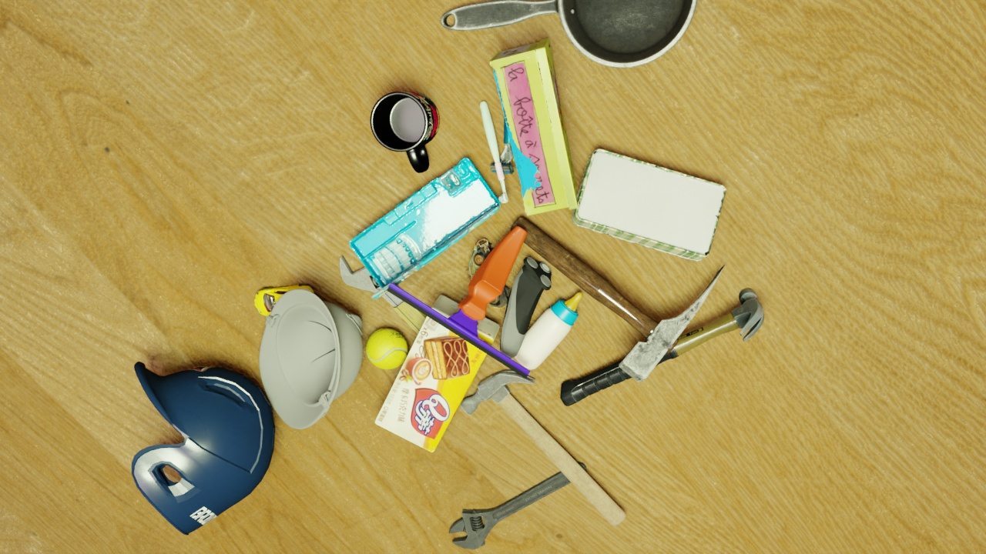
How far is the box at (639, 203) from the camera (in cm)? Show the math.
Opposite edges: (580, 185), (716, 226)
True size ≈ 20.8 cm
Size in pixels = √((716 − 580)² + (226 − 185)²) = 142 px
Focal length ≈ 710 px
Depth = focal length × true size ÷ size in pixels = 710 × 20.8 ÷ 142 = 104.0 cm
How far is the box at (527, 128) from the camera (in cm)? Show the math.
Opposite edges: (518, 47), (551, 210)
True size ≈ 23.2 cm
Size in pixels = √((551 − 518)² + (210 − 47)²) = 166 px
Depth = focal length × true size ÷ size in pixels = 710 × 23.2 ÷ 166 = 99.2 cm
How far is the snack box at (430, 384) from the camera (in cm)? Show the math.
Opposite edges: (455, 333), (399, 436)
True size ≈ 18.6 cm
Size in pixels = √((455 − 399)² + (436 − 333)²) = 117 px
Depth = focal length × true size ÷ size in pixels = 710 × 18.6 ÷ 117 = 112.9 cm
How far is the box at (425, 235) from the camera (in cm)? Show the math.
Opposite edges: (366, 268), (485, 180)
True size ≈ 21.8 cm
Size in pixels = √((485 − 366)² + (268 − 180)²) = 148 px
Depth = focal length × true size ÷ size in pixels = 710 × 21.8 ÷ 148 = 104.6 cm
